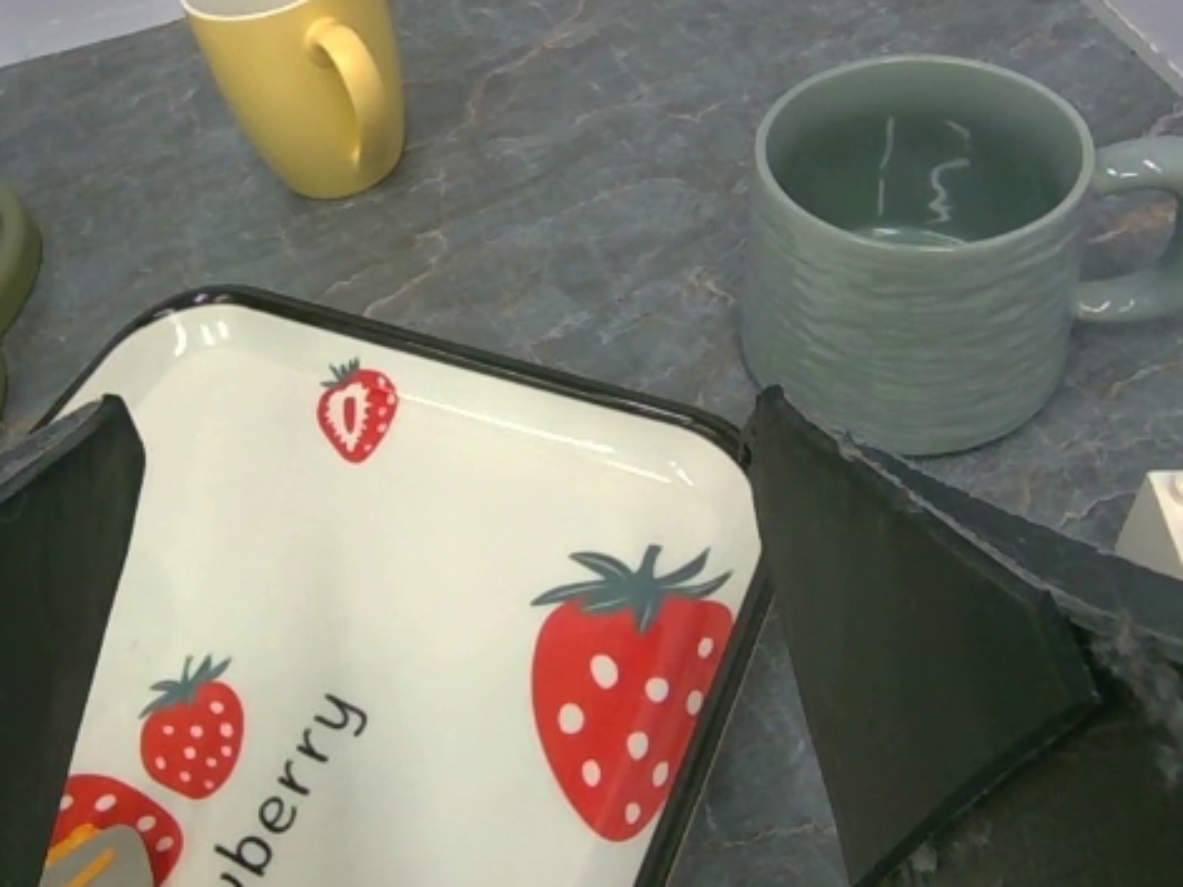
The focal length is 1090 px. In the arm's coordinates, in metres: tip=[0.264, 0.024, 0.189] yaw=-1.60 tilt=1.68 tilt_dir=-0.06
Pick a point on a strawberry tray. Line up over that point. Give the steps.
Strawberry tray: pixel (445, 586)
Going straight down, the gripper lands at: (596, 860)
Offset right in the picture ≈ -0.038 m
Offset up in the picture ≈ 0.083 m
Picture right, in the arm's axes = (cos(yaw), sin(yaw)) = (cos(-1.60), sin(-1.60)) = (-0.029, -1.000)
Picture up, in the arm's axes = (-sin(yaw), cos(yaw)) = (1.000, -0.029)
Move = offset right · picture right + offset up · picture up = -0.038 · (-0.029, -1.000) + 0.083 · (1.000, -0.029) = (0.084, 0.036) m
New position = tip + move = (0.264, 0.024) + (0.084, 0.036) = (0.348, 0.060) m
Distance to move = √(0.084² + 0.036²) = 0.091 m
Already lined up (within 0.02 m)? 0.091 ≥ 0.02, so no
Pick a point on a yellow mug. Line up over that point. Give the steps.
Yellow mug: pixel (275, 38)
Going straight down, the gripper lands at: (596, 860)
Offset right in the picture ≈ -0.085 m
Offset up in the picture ≈ 0.270 m
Picture right, in the arm's axes = (cos(yaw), sin(yaw)) = (cos(-1.60), sin(-1.60)) = (-0.029, -1.000)
Picture up, in the arm's axes = (-sin(yaw), cos(yaw)) = (1.000, -0.029)
Move = offset right · picture right + offset up · picture up = -0.085 · (-0.029, -1.000) + 0.270 · (1.000, -0.029) = (0.272, 0.077) m
New position = tip + move = (0.264, 0.024) + (0.272, 0.077) = (0.536, 0.101) m
Distance to move = √(0.272² + 0.077²) = 0.283 m
Already lined up (within 0.02 m)? 0.283 ≥ 0.02, so no
